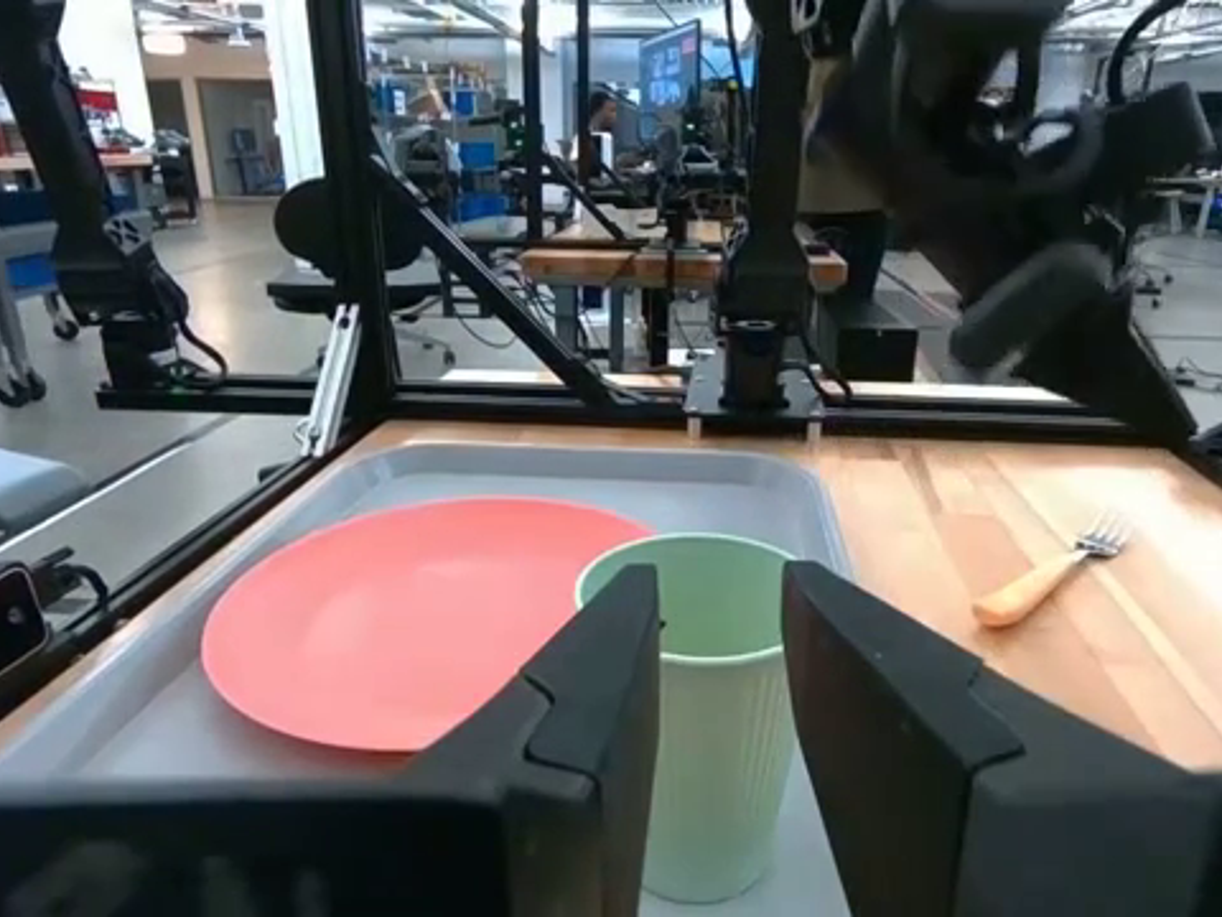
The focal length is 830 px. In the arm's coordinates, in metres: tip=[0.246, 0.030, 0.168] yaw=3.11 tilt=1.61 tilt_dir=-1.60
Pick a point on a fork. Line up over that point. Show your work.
Fork: at (1050, 579)
Spot straight below the gripper: below the image
Error right in the image ≈ 0.223 m
Error up in the image ≈ 0.345 m
Image right, in the arm's axes = (cos(yaw), sin(yaw)) = (cos(3.11), sin(3.11)) = (-1.000, 0.032)
Image up, in the arm's axes = (-sin(yaw), cos(yaw)) = (-0.032, -1.000)
Move = error right * image right + error up * image up = 0.223 * (-1.000, 0.032) + 0.345 * (-0.032, -1.000) = (-0.234, -0.338) m
New position = tip + move = (0.246, 0.030) + (-0.234, -0.338) = (0.012, -0.308) m
Length of the move = sqrt((-0.234)^2 + (-0.338)^2) = 0.411 m
Already lined up (within 0.02 m)? 0.411 >= 0.02, so no
